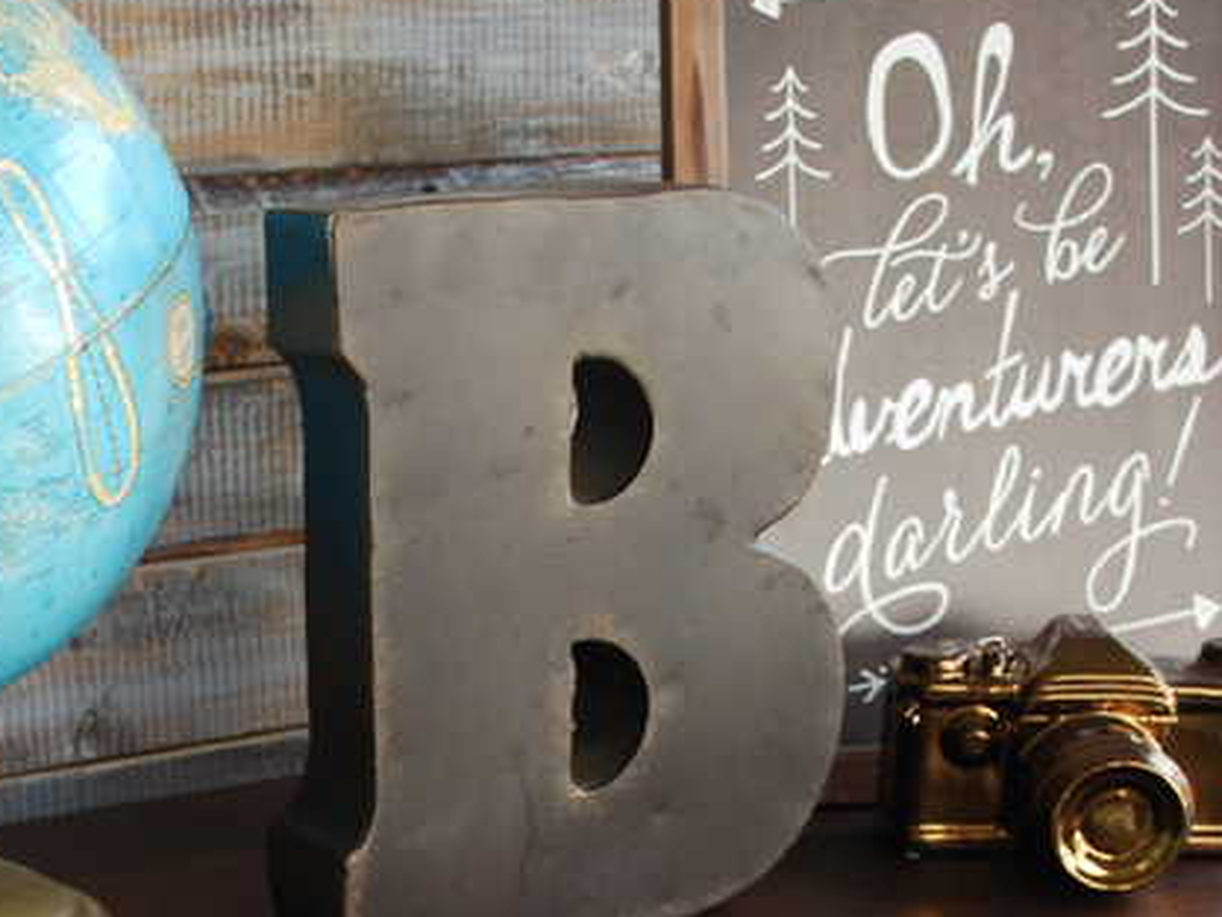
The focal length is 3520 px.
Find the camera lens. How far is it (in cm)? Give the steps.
Position in the image: (1105, 803)
Edges: (1038, 739), (1170, 865)
Apparent size = sqrt((1170 - 1038)^2 + (865 - 739)^2) = 182 px
True size: about 6.8 cm
Depth = focal length * true size / apparent size = 3520 * 6.8 / 182 = 131.5 cm
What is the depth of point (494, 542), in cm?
121.7
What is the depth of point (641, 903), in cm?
128.6
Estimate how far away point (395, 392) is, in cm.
118.5
